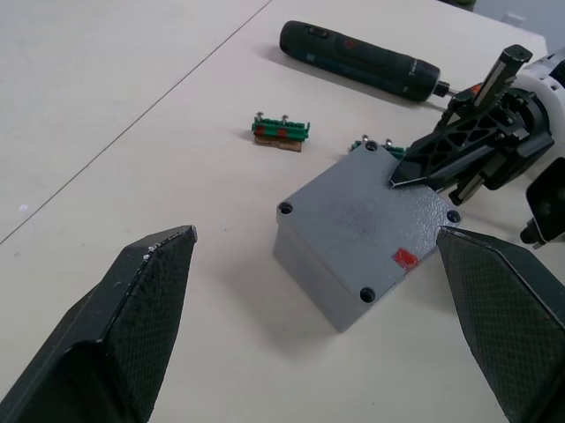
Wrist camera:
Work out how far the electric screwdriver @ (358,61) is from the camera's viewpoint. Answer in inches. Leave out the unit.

14.2

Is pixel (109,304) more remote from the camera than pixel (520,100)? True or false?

False.

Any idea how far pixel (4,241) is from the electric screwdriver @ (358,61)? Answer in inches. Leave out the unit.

13.4

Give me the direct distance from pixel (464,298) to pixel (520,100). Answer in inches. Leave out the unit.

7.1

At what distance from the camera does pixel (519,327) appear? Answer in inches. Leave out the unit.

2.6

